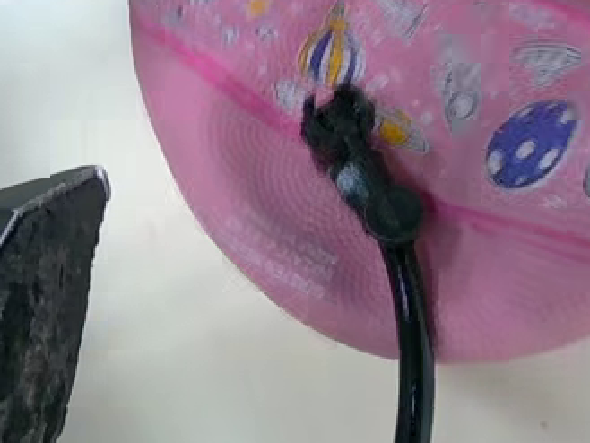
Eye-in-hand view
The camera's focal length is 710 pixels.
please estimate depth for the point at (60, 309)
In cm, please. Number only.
8.3
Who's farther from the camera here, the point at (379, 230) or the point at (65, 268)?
point at (379, 230)
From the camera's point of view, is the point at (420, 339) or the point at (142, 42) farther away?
point at (142, 42)
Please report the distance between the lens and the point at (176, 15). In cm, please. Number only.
21.4
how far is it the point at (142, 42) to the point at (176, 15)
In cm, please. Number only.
1.5
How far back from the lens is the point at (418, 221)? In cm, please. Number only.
17.0
